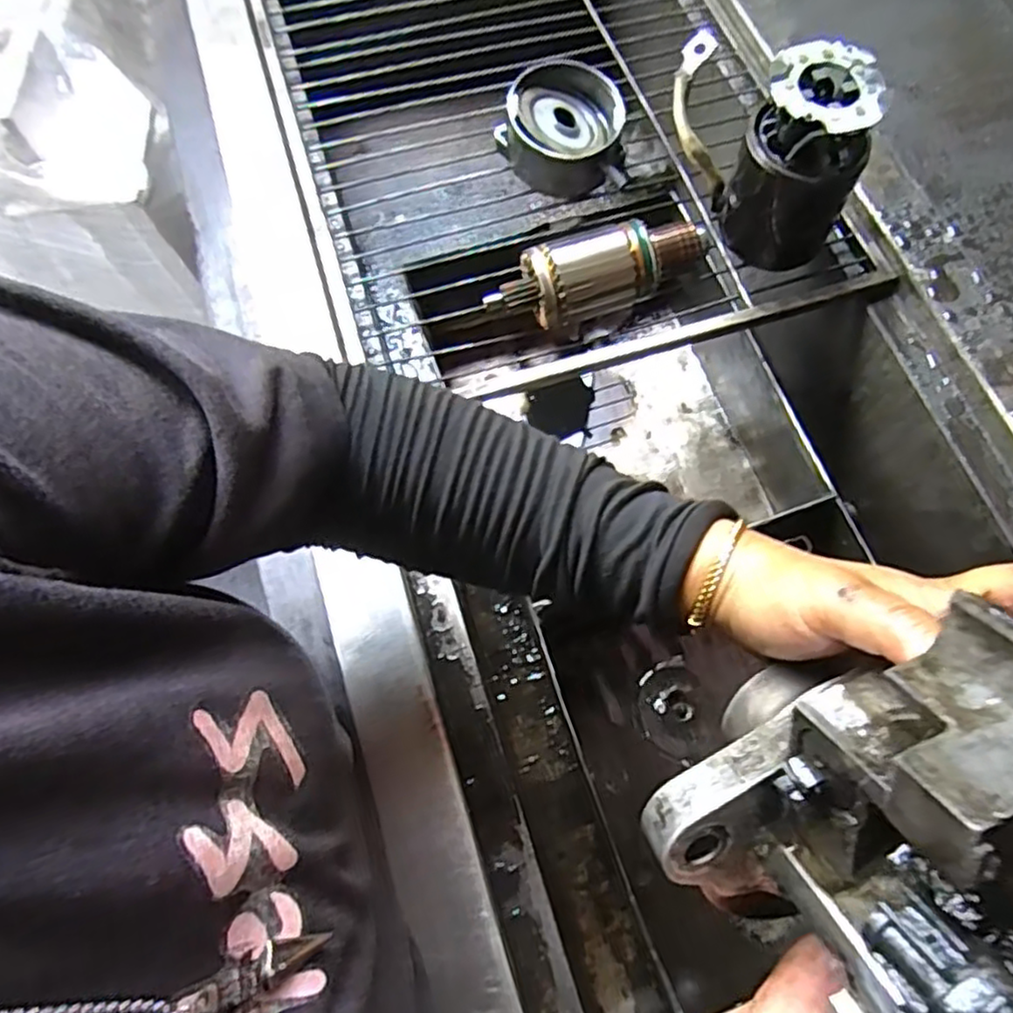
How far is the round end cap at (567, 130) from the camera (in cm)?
56.8
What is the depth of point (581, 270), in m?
0.496
